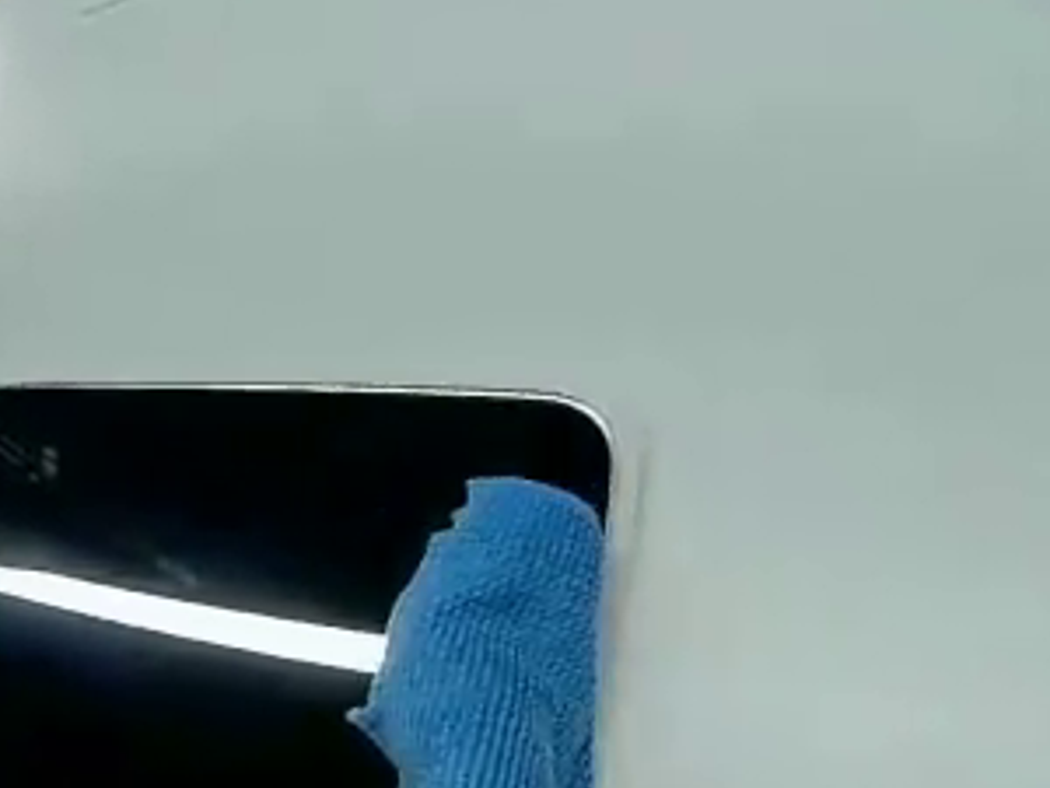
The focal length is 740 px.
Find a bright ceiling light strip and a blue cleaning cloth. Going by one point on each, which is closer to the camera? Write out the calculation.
Bright ceiling light strip: pixel (292, 639), depth ≈ 15.2 cm
Blue cleaning cloth: pixel (477, 709), depth ≈ 10.0 cm
Depths: 10.0 < 15.2
Answer: blue cleaning cloth
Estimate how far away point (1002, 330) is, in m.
0.147
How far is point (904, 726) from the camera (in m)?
0.119
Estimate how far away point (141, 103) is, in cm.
28.8
